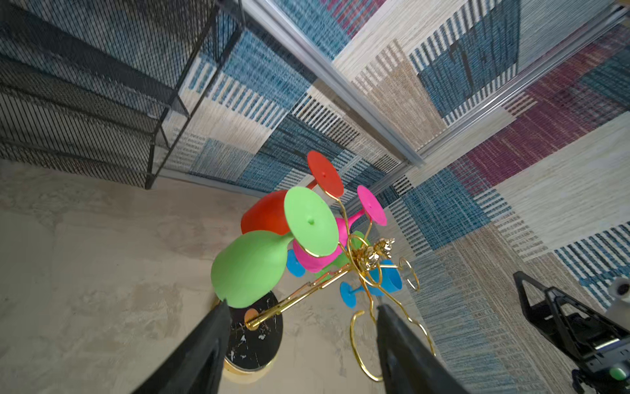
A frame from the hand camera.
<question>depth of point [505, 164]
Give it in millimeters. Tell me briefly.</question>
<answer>Close to 676mm.</answer>
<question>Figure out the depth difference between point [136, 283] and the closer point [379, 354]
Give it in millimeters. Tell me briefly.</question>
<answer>262mm farther.</answer>
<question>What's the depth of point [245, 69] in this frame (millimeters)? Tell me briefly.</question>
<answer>Its depth is about 421mm.</answer>
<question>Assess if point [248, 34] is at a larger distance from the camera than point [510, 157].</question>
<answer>No</answer>
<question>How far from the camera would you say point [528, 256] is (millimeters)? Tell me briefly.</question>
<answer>It's roughly 608mm from the lens.</answer>
